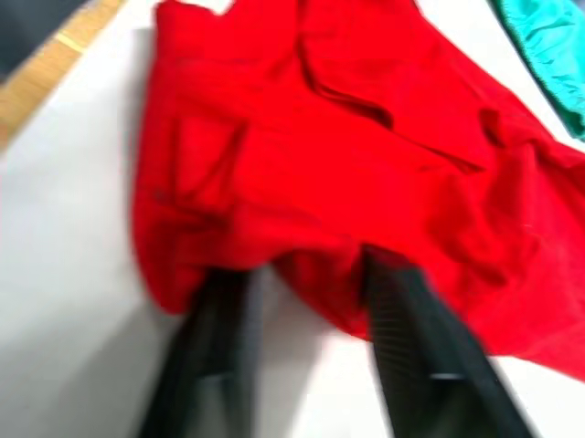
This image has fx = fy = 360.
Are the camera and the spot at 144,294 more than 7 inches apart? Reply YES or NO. NO.
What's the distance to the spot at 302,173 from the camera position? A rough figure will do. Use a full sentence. The distance between the lens and the spot at 302,173 is 4 inches.
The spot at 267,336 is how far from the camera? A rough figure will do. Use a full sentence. The distance between the lens and the spot at 267,336 is 4 inches.
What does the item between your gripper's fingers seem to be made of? Fabric
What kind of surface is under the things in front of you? A plain white surface
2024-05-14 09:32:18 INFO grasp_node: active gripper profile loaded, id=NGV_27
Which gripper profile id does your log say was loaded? NGV_27
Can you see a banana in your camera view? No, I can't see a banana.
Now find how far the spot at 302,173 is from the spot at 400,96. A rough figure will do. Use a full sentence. As the crow flies, the spot at 400,96 to the spot at 302,173 is 3 inches.
